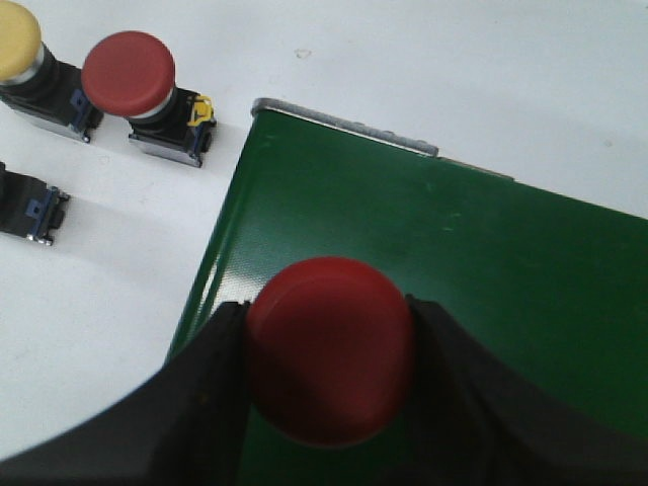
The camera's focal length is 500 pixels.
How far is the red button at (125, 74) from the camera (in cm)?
20.1
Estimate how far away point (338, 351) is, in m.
0.105
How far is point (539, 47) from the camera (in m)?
0.297
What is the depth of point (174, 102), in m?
0.226
